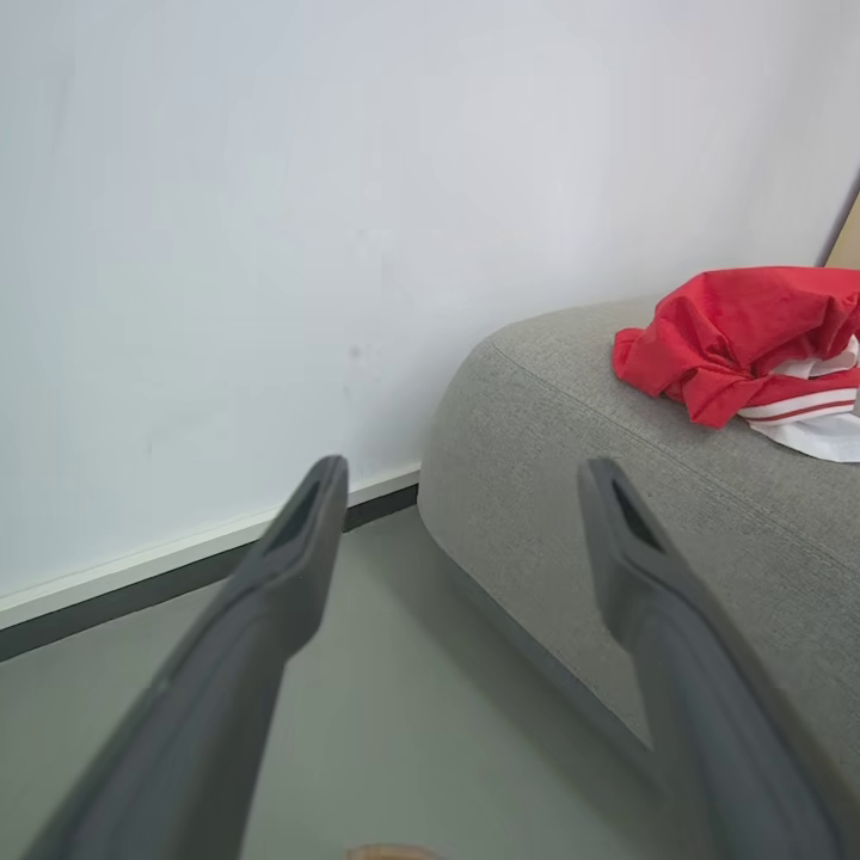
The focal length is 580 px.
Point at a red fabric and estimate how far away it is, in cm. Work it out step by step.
Position in the image: (747, 318)
Endpoints: (745, 269), (750, 405)
Apparent span = sqrt((750 - 745)**2 + (405 - 269)**2) = 136 px
Real span ~ 10.2 cm
Depth = focal length * real span / apparent span = 580 * 10.2 / 136 = 43.5 cm
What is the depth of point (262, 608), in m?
0.082
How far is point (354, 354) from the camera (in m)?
0.624
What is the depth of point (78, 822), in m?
0.053
